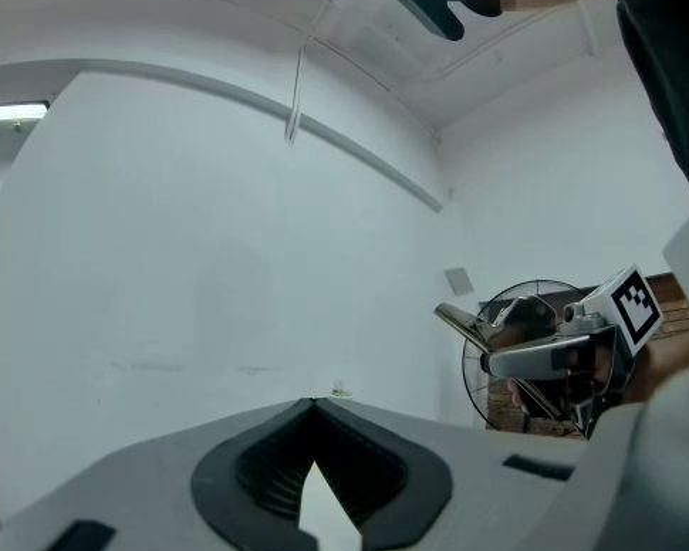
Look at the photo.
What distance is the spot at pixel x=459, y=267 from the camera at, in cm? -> 140.3 cm
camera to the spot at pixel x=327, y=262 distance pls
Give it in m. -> 0.849 m
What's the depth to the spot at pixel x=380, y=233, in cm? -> 109.9 cm
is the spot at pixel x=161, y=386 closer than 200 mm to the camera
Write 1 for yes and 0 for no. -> 0
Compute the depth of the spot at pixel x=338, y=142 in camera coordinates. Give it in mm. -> 1052 mm
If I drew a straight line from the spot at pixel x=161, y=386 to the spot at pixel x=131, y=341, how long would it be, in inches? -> 5.9 in
